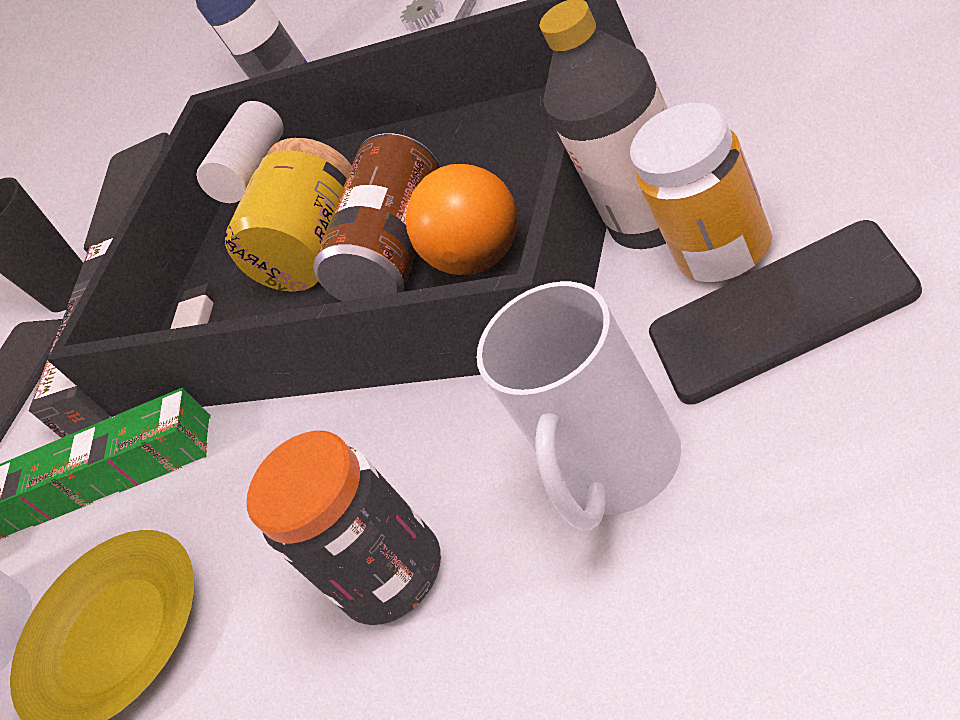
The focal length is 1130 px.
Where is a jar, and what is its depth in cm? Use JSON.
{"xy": [701, 192], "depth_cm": 63.8}
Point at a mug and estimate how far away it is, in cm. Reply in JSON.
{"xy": [583, 408], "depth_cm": 55.9}
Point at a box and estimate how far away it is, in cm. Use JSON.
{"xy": [102, 460], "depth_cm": 80.2}
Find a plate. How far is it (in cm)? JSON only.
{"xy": [103, 629], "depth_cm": 74.1}
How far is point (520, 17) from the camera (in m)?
0.861
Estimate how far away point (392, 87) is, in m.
0.943
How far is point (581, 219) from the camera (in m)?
0.736
